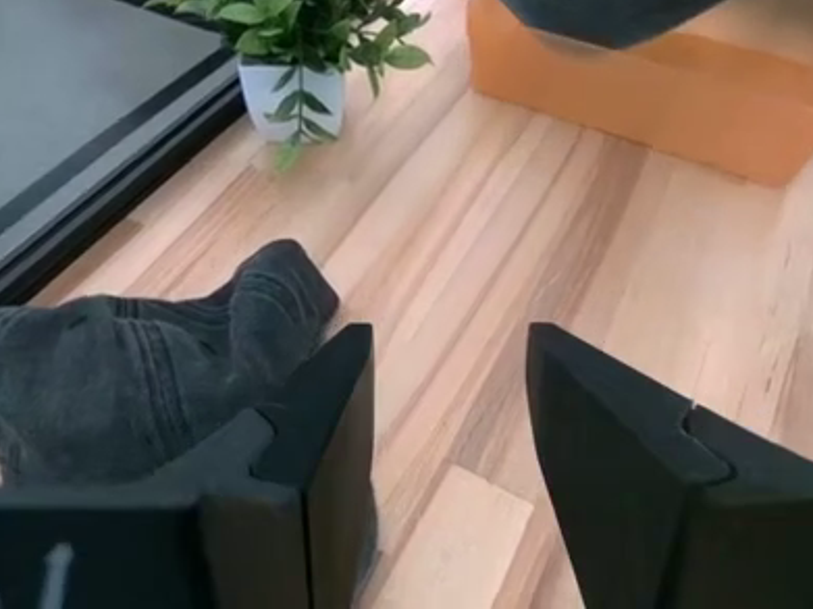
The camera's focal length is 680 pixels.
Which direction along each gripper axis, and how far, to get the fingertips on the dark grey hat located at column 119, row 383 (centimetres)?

Should be 12.3 cm to the left, 9.4 cm down and 14.3 cm forward.

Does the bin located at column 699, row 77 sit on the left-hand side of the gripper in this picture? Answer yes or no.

No.

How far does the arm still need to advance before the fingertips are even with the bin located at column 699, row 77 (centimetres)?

32.8 cm along the approach axis.

